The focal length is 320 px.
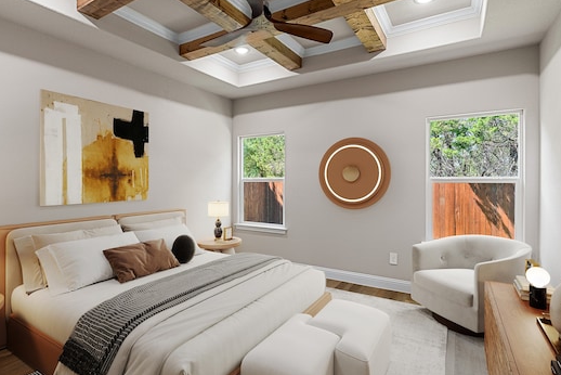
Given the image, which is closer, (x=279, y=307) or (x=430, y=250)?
(x=279, y=307)

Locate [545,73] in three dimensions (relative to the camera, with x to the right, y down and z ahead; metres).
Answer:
(2.46, -1.07, 3.16)

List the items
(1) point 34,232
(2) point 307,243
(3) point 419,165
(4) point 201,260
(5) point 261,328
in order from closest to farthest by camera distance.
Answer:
1. (5) point 261,328
2. (1) point 34,232
3. (4) point 201,260
4. (3) point 419,165
5. (2) point 307,243

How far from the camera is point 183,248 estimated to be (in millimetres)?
3205

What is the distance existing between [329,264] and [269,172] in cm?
169

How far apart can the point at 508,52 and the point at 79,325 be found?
14.9 ft

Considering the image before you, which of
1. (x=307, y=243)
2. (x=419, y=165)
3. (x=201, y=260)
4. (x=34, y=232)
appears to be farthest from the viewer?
(x=307, y=243)

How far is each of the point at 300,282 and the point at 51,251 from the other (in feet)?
6.74

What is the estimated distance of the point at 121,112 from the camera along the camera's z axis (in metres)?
3.53

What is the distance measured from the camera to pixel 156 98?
400cm

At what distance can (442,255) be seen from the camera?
11.9 ft

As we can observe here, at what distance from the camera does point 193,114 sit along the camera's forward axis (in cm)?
456

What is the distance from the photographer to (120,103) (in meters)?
3.56

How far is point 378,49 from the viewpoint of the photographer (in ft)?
11.9

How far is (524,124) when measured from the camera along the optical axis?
3.49 m

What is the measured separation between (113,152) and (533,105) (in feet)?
14.6

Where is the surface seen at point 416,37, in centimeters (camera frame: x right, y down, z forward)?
(144, -161, 351)

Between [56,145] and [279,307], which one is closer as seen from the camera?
[279,307]

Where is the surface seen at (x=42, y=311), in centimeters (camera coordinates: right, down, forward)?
(-171, 89, 222)

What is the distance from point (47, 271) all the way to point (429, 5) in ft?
13.5

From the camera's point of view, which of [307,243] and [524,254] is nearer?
[524,254]

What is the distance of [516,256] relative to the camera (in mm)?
3003

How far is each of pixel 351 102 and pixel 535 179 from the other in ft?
7.03
